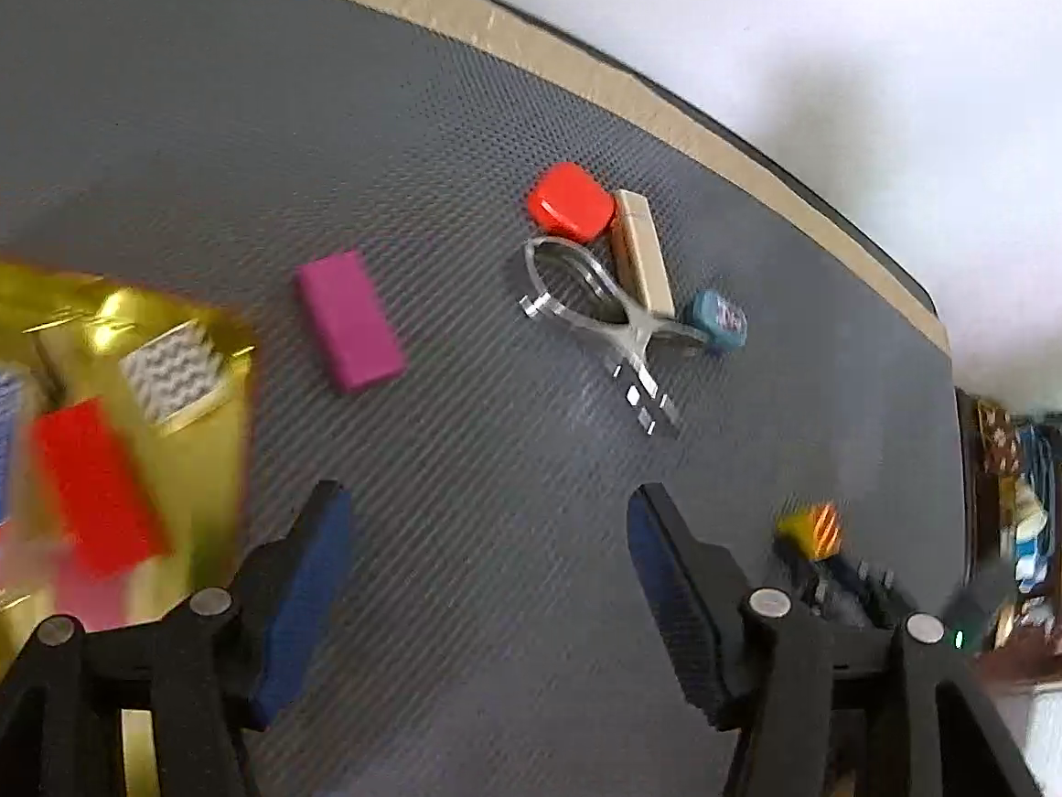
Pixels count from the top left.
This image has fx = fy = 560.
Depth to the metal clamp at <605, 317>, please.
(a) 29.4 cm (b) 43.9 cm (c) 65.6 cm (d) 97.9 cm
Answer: (a)
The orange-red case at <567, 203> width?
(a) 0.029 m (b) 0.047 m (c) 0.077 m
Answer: (b)
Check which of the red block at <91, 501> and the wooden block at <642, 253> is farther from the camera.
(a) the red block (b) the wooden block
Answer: (b)
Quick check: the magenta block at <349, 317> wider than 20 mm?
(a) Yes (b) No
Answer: (a)
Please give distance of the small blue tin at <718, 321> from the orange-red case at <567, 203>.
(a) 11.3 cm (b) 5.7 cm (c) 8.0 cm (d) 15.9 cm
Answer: (a)
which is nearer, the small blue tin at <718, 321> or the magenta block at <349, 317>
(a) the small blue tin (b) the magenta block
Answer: (b)
